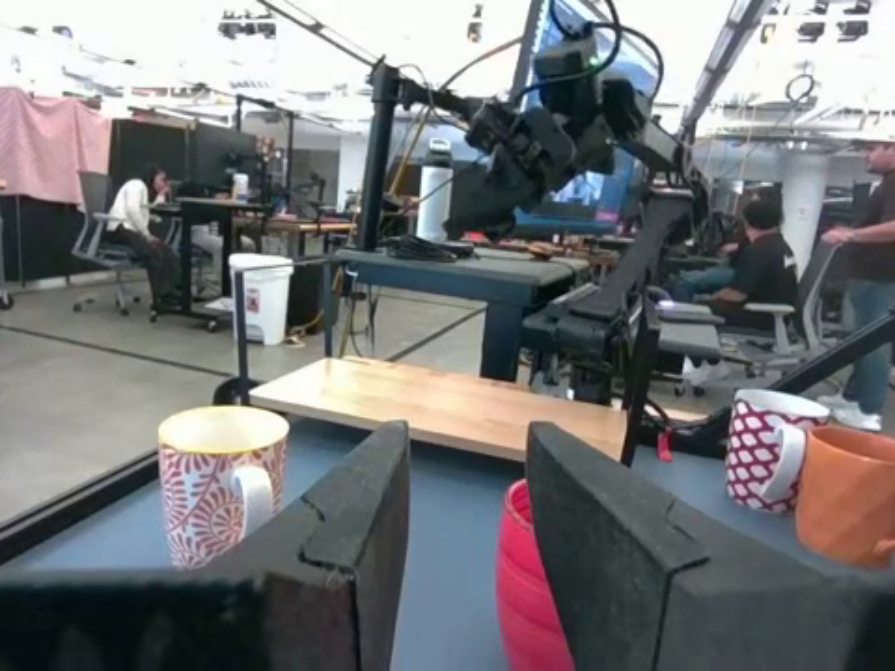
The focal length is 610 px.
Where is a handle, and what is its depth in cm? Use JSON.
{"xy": [888, 547], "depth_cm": 48.5}
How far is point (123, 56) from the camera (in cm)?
519.8
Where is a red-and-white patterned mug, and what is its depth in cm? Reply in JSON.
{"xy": [769, 410], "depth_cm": 57.5}
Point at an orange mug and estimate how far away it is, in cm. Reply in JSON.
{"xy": [864, 474], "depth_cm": 48.8}
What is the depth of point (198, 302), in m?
4.704
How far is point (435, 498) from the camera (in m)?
0.551
